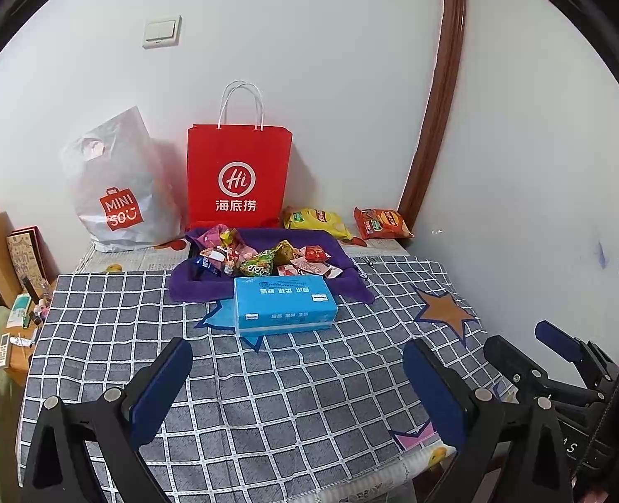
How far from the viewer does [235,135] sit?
1.607 feet

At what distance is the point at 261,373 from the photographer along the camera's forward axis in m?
0.324

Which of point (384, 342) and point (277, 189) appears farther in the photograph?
point (277, 189)

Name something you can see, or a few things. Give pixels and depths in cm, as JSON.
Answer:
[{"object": "red paper bag", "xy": [238, 174], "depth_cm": 54.3}, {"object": "purple cloth", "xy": [344, 257], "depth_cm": 56.6}, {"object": "yellow chip bag", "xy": [317, 222], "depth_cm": 69.3}, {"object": "grey checked cloth", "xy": [302, 374], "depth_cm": 33.1}, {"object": "white plastic Miniso bag", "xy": [120, 187], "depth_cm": 41.1}, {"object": "orange chip bag", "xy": [381, 223], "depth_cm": 78.3}]

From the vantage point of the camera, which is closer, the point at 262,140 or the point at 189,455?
the point at 189,455

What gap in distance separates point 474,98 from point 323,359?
2.624ft

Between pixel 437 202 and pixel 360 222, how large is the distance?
27.2 cm

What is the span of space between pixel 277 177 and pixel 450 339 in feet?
1.689

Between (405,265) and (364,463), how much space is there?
0.517 metres

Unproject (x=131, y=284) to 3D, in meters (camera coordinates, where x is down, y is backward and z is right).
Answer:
(0.058, -0.402, -0.342)

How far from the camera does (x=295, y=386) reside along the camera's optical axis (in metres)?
0.309

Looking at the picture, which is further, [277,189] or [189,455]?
[277,189]

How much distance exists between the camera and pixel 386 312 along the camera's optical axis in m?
0.477

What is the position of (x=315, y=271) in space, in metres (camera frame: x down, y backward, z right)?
(0.039, -0.509, 0.013)

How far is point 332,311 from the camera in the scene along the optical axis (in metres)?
0.391

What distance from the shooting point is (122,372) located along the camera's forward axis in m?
0.258

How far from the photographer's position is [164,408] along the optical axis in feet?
0.229

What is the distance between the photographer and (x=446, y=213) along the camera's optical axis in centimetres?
72.0
